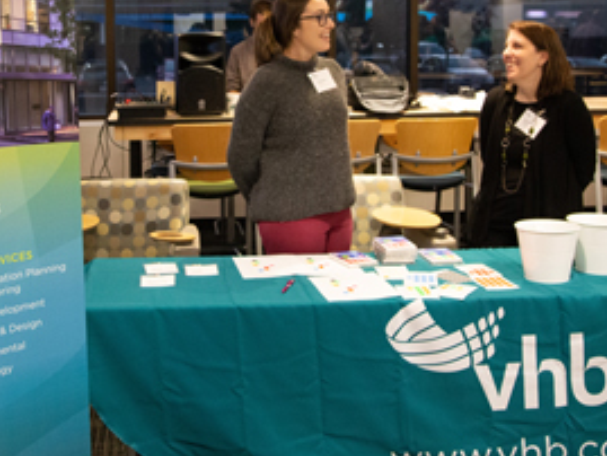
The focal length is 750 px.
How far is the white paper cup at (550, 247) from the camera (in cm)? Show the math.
Edge pixels: (546, 218), (546, 283)
Actual size ≈ 19.0 cm
Apparent size = 283 - 218 = 65 px
Depth = focal length × actual size / apparent size = 750 × 19.0 / 65 = 219.2 cm
